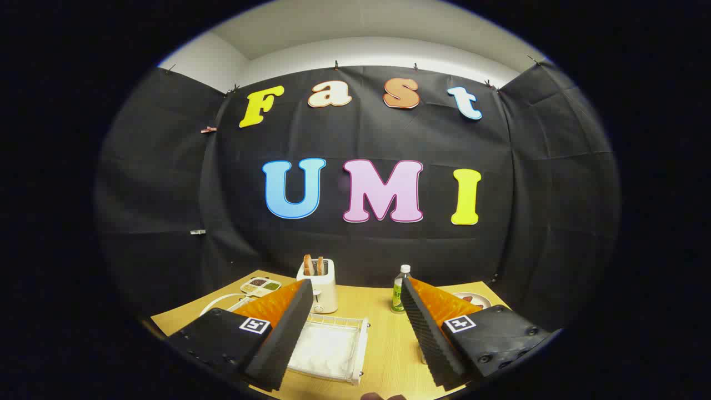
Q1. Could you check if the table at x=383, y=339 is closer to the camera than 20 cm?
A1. no

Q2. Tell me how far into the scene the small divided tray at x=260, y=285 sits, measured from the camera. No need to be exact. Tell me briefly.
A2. Looks like 61 cm.

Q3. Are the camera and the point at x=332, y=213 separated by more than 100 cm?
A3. no

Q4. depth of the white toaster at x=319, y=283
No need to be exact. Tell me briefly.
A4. I'd estimate 48 cm.

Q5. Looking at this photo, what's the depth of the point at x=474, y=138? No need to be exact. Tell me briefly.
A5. 76 cm, roughly.

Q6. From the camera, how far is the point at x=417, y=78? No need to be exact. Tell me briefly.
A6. Somewhere near 75 cm.

